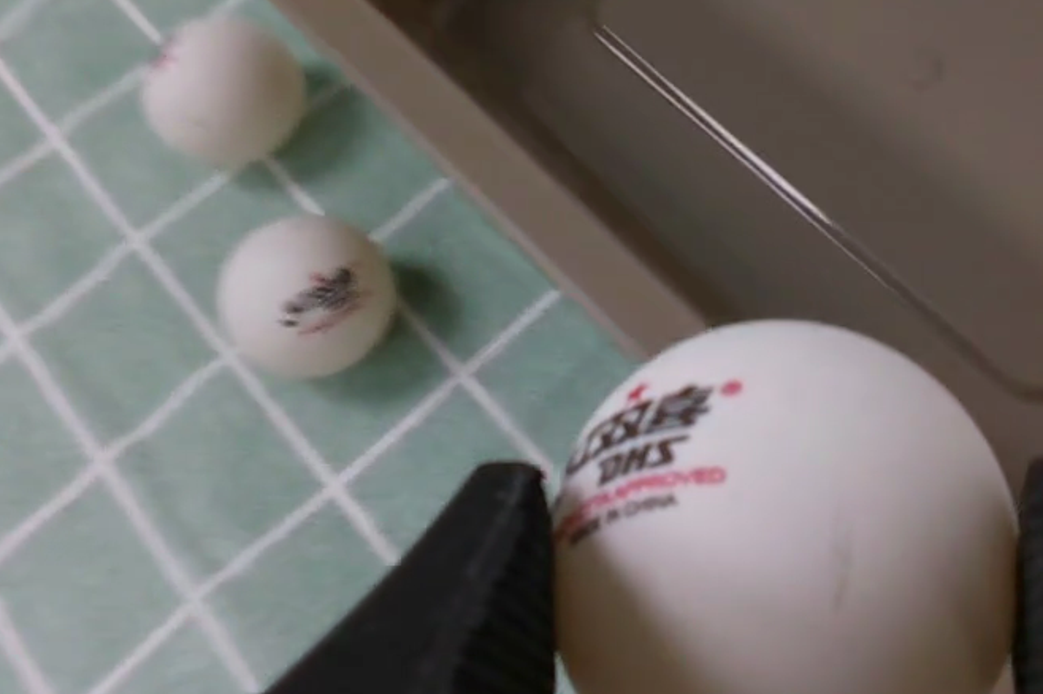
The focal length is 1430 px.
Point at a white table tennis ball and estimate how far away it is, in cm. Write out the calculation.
Pixel: (787, 510)
Endpoints: (553, 532), (1015, 532)
Size in the image = 1015 − 553 = 462 px
Actual size ≈ 3.5 cm
Distance from the camera = focal length × actual size / size in the image = 1430 × 3.5 / 462 = 10.8 cm
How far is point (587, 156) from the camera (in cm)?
38.6
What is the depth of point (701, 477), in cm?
10.5
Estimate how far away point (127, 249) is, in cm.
39.5
